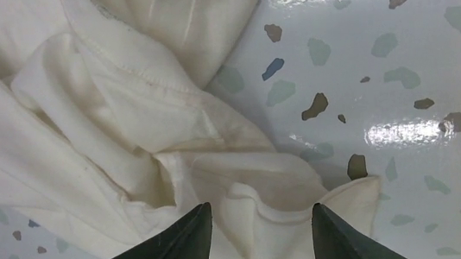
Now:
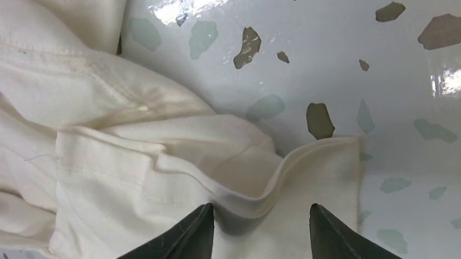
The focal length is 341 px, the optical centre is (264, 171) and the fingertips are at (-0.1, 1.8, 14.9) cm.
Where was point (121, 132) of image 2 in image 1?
[193, 157]
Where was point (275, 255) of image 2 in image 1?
out of view
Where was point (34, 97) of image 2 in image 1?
[141, 119]
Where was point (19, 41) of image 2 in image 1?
[149, 75]
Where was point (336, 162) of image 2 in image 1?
[362, 197]
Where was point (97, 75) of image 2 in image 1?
[206, 112]
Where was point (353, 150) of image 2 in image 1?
[375, 189]
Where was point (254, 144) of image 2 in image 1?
[303, 178]
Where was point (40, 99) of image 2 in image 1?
[145, 122]
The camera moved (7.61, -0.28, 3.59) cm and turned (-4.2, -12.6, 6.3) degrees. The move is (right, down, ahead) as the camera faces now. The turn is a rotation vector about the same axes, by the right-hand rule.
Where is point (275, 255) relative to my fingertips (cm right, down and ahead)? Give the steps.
In image 1: out of view, so can't triangulate
Estimated depth ≈ 17.9 cm
Right of the camera = (x - centre x) × depth / focal length = (275 - 264) × 17.9 / 341 = 0.6 cm
Down from the camera = (y - centre y) × depth / focal length = (255 - 171) × 17.9 / 341 = 4.4 cm
Offset = (right, down, depth) - fingertips = (0.6, 4.4, 17.9) - (-0.1, 1.8, 14.9) = (0.7, 2.6, 3.0) cm
Between the fingers? no
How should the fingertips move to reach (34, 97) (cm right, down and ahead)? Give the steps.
In image 1: (141, 119)
Lens distortion: small
Without the rotation = (141, 119) rotated by (4.2, 12.6, -6.3) degrees = (214, 106)
Disparity in x = 214 - 34 = 180 px
Pixels from centre = 214 - 264 = -50 px
Depth = (focal length × move right - pixels from centre × move ahead) / disparity = (341 × 7.61 - (-50) × 3.59) / 180 = (2595.01 - (-179.5)) / 180 = 2774.51 / 180 = 15.4 cm
Right of the camera = (x - centre x) × depth / focal length = (34 - 264) × 15.4 / 341 = -10.4 cm
Down from the camera = (y - centre y) × depth / focal length = (97 - 171) × 15.4 / 341 = -3.3 cm
Offset = (right, down, depth) - fingertips = (-10.4, -3.3, 15.4) - (-0.1, 1.8, 14.9) = (-10.3, -5.1, 0.5) cm
Between the fingers? no
